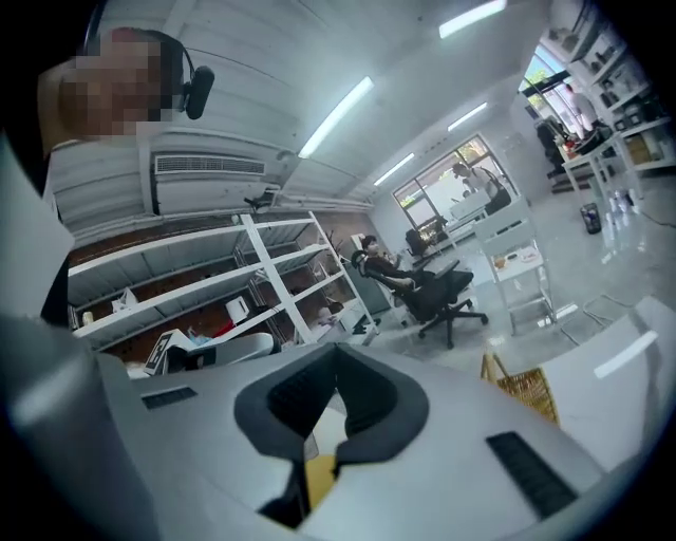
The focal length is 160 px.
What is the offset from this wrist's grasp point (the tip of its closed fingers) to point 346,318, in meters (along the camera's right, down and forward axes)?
(0.114, 0.755, 2.313)

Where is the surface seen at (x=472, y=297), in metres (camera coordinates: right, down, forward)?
(1.269, 0.294, 1.260)

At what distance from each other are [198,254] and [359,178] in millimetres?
3313

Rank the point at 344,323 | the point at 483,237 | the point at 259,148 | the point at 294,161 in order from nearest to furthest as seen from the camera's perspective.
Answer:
the point at 483,237 → the point at 259,148 → the point at 294,161 → the point at 344,323

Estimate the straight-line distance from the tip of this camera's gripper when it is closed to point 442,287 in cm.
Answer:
128.1

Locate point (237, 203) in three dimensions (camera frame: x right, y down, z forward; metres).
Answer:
(-1.371, -0.844, 1.834)

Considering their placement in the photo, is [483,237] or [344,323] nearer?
[483,237]

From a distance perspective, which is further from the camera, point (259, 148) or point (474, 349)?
point (259, 148)

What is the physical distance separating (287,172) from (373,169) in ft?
7.139

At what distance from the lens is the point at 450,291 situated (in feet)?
3.360

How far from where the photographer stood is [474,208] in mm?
1755

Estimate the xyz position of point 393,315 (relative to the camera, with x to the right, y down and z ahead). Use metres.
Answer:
(0.788, 0.720, 2.241)

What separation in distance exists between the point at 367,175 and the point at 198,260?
3.530 m

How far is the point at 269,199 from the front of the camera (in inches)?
84.05

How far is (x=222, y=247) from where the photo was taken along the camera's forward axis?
138.7cm

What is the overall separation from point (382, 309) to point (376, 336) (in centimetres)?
77.9

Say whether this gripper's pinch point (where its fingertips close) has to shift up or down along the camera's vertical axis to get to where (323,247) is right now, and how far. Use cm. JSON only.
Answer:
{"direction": "up", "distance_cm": 29.2}

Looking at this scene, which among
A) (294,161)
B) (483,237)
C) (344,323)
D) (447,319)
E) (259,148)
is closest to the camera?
(483,237)

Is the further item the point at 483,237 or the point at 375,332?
the point at 375,332

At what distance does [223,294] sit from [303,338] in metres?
0.919

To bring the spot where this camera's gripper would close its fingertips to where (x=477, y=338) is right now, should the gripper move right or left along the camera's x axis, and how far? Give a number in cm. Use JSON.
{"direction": "right", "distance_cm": 98.7}

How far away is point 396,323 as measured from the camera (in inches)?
76.76

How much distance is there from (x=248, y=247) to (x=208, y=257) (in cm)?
46.7

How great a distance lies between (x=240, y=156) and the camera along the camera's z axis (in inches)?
58.60

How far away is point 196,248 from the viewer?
1134 millimetres

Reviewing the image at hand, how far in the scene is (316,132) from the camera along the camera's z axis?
54.43 inches

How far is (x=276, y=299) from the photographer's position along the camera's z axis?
5.214 ft
